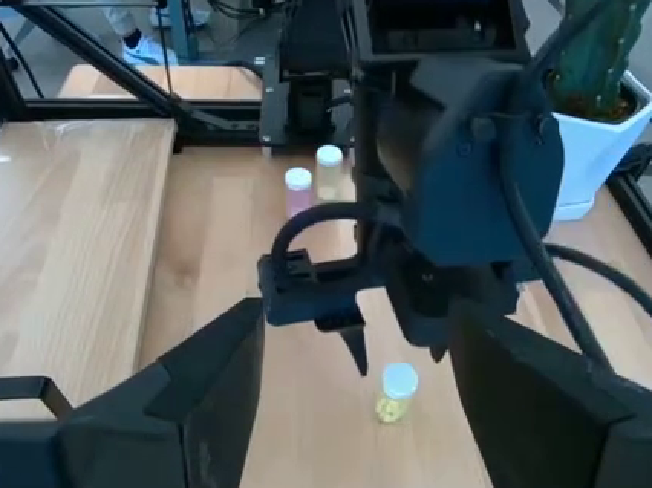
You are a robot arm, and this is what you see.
With the gripper as reference, the round white cap at (400, 378) sits to the right.
The axial distance from the jaws to the round white cap at (400, 378) is 207 mm.
